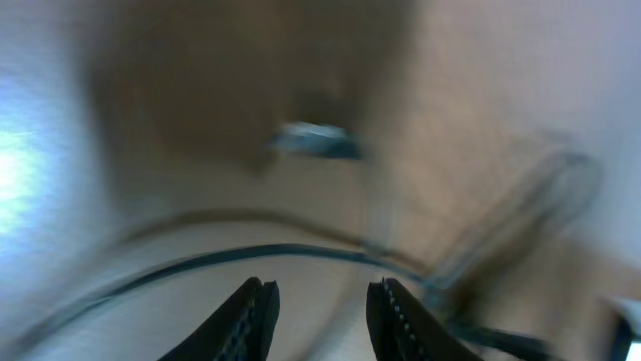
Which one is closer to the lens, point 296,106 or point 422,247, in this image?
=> Point 296,106 is nearer the lens.
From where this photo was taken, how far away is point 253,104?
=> Estimated at 11.5 centimeters.
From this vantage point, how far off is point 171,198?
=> Somewhere near 11.2 centimeters.
